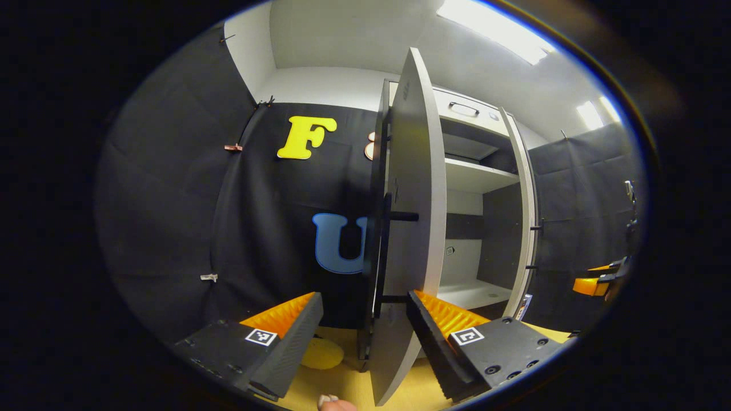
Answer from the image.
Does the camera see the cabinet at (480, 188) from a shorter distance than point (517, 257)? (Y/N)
N.
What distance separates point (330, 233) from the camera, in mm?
906 millimeters.
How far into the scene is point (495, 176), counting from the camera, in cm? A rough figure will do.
49 centimeters.
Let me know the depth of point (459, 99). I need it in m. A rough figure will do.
0.48 meters.
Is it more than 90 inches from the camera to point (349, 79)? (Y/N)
N.
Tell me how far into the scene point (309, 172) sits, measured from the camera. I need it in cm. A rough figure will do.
93 centimeters.
